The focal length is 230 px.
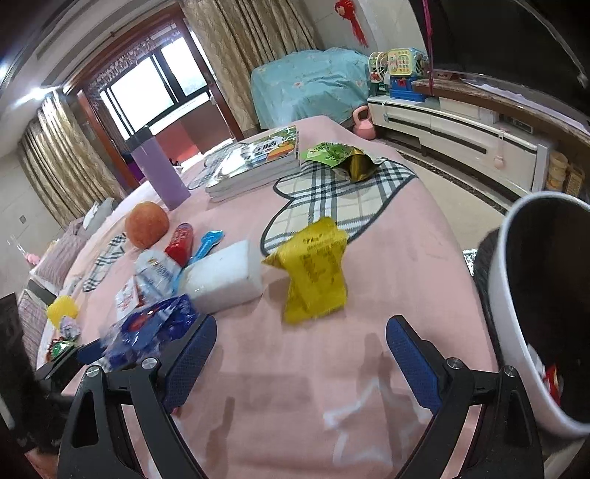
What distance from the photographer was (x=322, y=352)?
13.6 cm

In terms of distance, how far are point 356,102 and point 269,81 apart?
2.538ft

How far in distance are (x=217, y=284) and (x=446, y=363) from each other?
0.165 m

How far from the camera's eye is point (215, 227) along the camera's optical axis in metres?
0.300

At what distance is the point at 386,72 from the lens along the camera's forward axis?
3.367 feet

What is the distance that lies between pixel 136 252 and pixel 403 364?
0.465 meters

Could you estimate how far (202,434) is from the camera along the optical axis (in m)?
0.114

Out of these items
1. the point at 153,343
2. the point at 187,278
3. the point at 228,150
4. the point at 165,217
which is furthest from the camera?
the point at 228,150

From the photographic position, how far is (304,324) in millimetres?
156

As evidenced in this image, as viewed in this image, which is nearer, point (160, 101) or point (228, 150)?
point (228, 150)

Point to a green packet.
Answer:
(339, 157)

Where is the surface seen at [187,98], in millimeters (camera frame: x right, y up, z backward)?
(-1805, 2490, -2708)

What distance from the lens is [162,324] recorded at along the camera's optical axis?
0.137m

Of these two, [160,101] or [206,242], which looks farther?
[160,101]

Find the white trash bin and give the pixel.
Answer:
(516, 295)

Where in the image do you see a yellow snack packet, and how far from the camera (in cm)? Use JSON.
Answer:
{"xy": [313, 269], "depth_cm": 14.3}

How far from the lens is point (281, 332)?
15.8 centimetres

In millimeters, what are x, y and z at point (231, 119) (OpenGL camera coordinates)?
(-733, 1436, -2067)

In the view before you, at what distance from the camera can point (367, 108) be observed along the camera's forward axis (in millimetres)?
1308

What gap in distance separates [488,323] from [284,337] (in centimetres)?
13.9
